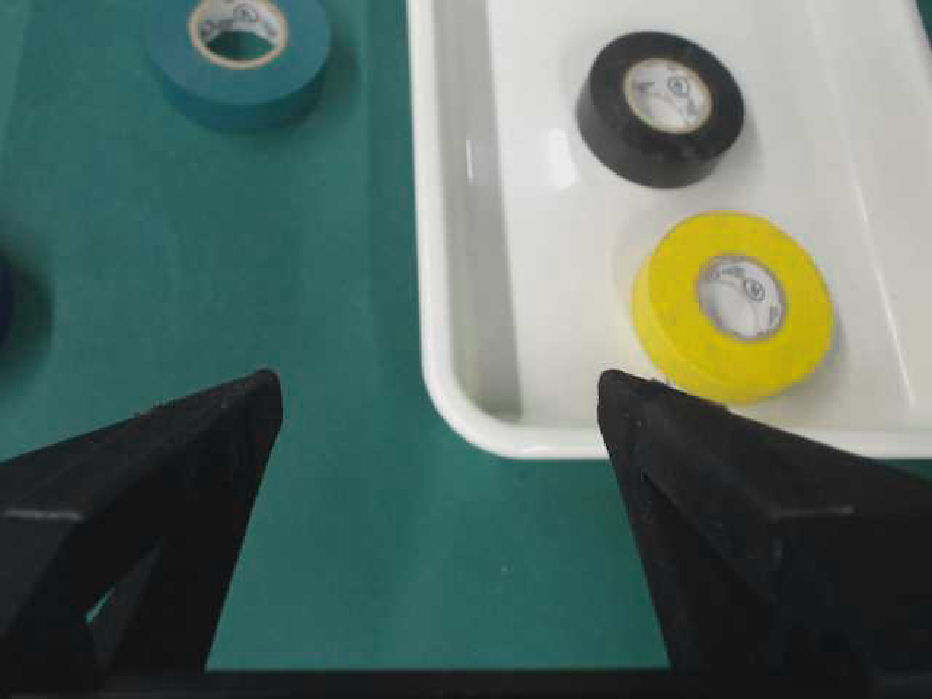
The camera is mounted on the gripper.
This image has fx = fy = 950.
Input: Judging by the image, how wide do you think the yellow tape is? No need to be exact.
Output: 7 cm.
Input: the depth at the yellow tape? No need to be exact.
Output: 36 cm.
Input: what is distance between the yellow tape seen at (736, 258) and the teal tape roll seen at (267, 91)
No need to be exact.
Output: 19 cm.
